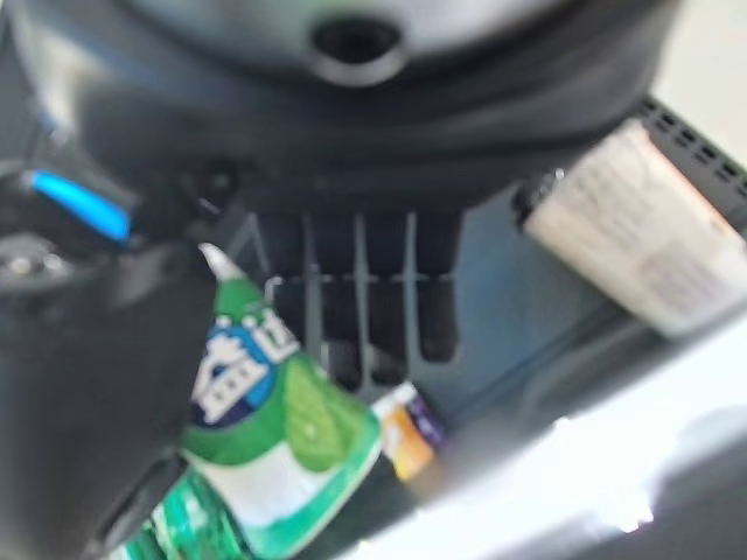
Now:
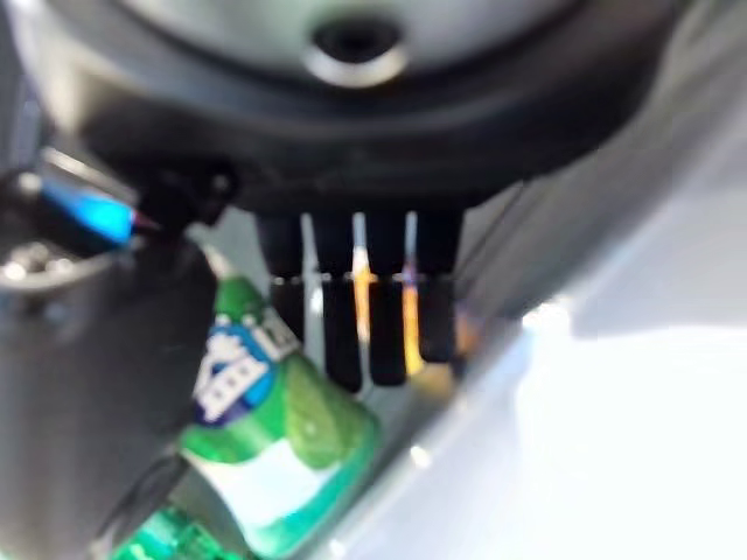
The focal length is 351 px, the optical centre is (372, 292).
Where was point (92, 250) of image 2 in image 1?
on the gripper
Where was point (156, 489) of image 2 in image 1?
on the gripper
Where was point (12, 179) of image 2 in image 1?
on the gripper
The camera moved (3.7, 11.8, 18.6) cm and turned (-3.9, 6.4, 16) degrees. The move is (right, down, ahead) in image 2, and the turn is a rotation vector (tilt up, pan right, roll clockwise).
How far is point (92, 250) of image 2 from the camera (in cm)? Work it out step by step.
In image 1: it moves with the camera, so can't triangulate
Depth ~ 5.5 cm
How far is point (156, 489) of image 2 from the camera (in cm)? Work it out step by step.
In image 1: it moves with the camera, so can't triangulate
Depth ~ 7.6 cm
